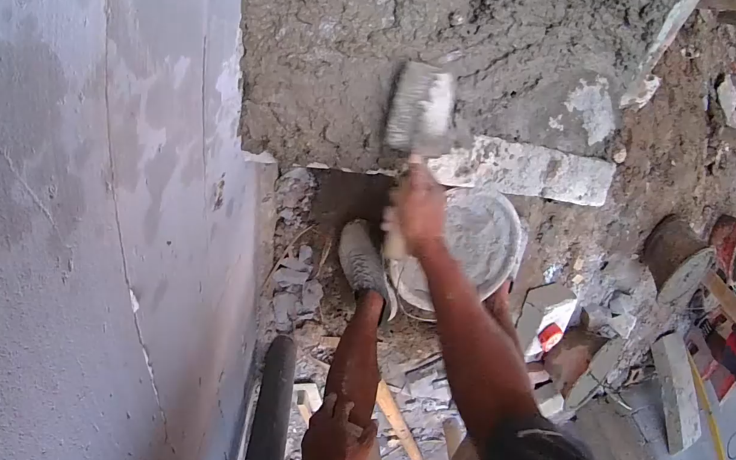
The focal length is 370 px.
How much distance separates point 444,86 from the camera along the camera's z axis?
20.50 inches

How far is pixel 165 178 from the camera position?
0.276 m

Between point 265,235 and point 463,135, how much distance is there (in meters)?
0.531

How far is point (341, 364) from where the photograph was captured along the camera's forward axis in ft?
2.306

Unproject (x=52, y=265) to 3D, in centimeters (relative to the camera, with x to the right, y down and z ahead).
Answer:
(-14.9, 2.1, 13.0)

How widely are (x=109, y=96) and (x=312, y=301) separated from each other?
34.54 inches

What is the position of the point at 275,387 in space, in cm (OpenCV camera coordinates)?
(-21.4, 39.6, 84.4)

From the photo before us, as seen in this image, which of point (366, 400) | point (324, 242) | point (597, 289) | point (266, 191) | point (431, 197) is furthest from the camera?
point (597, 289)

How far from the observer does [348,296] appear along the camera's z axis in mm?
983

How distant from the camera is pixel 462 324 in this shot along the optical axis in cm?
40.9

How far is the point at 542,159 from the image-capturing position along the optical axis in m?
0.622

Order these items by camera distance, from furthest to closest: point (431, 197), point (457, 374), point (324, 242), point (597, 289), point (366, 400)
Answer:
point (597, 289) → point (324, 242) → point (366, 400) → point (431, 197) → point (457, 374)

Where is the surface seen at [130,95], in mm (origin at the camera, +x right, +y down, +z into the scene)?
(-151, -87, 192)

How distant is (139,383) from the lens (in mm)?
240

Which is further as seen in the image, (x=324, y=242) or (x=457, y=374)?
(x=324, y=242)

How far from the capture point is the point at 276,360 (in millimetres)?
936

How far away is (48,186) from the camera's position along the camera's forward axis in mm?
122

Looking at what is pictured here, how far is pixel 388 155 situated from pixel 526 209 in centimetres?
52.3

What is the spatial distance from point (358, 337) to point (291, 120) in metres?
0.459

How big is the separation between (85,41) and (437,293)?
43.3 centimetres

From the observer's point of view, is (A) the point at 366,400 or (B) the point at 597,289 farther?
(B) the point at 597,289

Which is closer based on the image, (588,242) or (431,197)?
(431,197)

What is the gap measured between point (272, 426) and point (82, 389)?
2.248 ft
